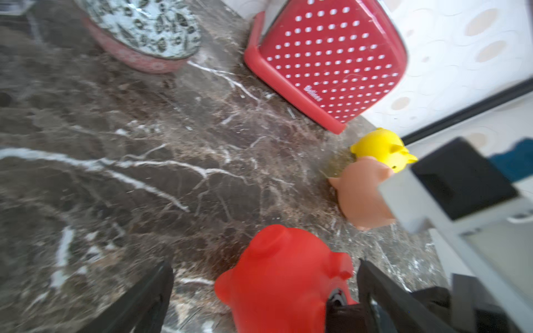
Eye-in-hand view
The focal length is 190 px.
> would 45 cm of forward travel leave the gripper short of the peach-pink piggy bank at (365, 209)
No
> Distance from the end of the fingers to the red rounded plastic piggy bank at (287, 273), please. Answer in cm. Tell me briefly.
roughly 5.1 cm
> How far left or right of the fingertips is the peach-pink piggy bank at (365, 209) in cm? Tell me briefly.
Close to 17.0 cm to the right.
